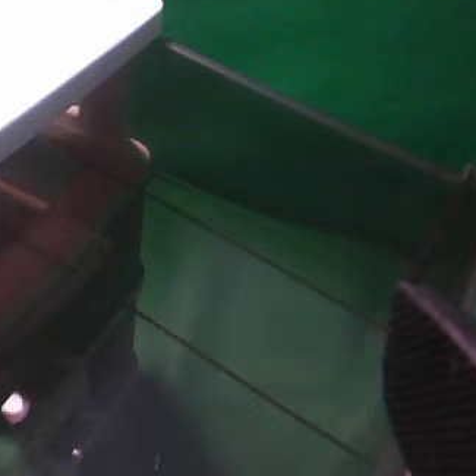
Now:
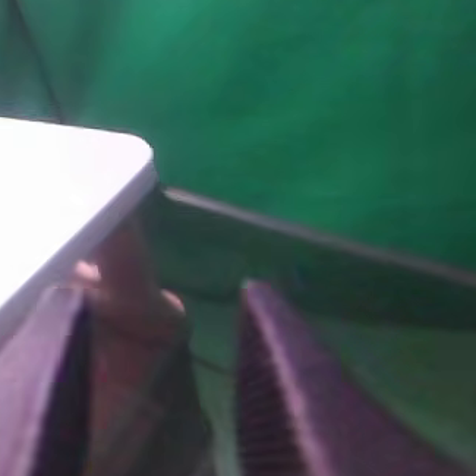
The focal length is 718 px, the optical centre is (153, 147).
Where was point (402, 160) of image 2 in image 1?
[345, 62]
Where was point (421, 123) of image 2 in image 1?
[371, 33]
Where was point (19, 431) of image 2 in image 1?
on the gripper
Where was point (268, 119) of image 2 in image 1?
[238, 1]
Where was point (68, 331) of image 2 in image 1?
on the gripper
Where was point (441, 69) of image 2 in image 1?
out of view
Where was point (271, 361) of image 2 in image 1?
on the gripper
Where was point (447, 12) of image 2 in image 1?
out of view
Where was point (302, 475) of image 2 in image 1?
on the gripper
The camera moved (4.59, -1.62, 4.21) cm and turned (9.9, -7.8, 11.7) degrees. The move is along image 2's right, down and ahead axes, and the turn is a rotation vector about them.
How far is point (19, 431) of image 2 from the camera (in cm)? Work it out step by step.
Same point in image 1: it moves with the camera, so can't triangulate
Depth ≈ 7.5 cm
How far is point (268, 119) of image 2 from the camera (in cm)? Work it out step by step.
Same point in image 1: (238, 1)
Lens distortion: small
With the camera's turn undone = (238, 1) rotated by (-9.9, 7.8, -11.7) degrees = (317, 100)
Parallax in x = 317 - 268 = 49 px
Pixels from centre = 317 - 153 = 164 px
Depth = (focal length * move right - pixels from centre * move ahead) / parallax = (718 * 4.59 - 164 * 4.21) / 49 = (3295.62 - 690.44) / 49 = 2605.18 / 49 = 53.2 cm
